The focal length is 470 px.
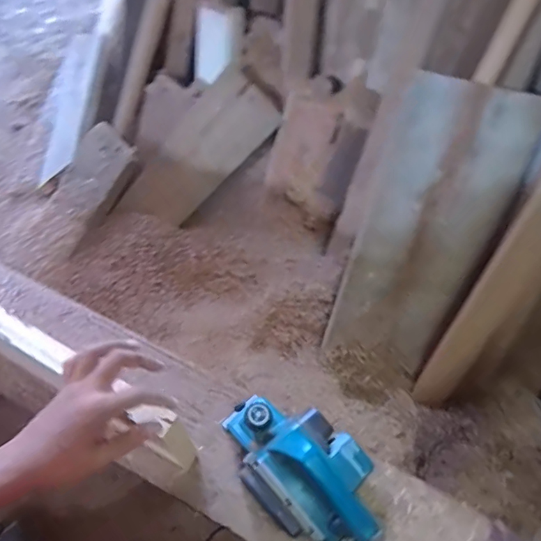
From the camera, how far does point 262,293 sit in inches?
51.46

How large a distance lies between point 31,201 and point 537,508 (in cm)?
174.8

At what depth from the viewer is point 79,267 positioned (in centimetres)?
146.5

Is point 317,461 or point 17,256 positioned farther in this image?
point 17,256

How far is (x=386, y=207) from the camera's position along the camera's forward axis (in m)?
1.031

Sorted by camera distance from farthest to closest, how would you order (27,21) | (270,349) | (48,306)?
(27,21), (270,349), (48,306)

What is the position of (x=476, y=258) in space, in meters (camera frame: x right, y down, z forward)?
(0.442, -0.023, 1.048)

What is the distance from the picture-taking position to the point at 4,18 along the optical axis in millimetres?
2264

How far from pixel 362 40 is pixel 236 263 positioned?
644 millimetres

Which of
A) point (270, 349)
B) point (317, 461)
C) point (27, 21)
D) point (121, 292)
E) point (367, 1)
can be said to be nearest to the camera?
point (317, 461)

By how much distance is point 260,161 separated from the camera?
1.340 m

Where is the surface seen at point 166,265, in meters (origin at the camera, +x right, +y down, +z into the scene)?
(-0.321, -0.014, 1.434)

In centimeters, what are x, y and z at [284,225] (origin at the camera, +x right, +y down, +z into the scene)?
(3.6, -12.4, 134.1)

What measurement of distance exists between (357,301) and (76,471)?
815 millimetres

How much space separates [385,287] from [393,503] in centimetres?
52.2

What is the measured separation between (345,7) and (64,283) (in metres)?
1.097

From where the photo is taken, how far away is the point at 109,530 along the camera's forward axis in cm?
124.0

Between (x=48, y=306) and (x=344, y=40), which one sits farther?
(x=344, y=40)

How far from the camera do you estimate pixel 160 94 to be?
1.376m

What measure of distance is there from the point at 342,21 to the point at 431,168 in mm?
417

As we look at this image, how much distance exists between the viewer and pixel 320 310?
1196 mm

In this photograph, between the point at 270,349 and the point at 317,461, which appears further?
the point at 270,349

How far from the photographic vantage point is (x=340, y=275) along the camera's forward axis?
1.141 metres
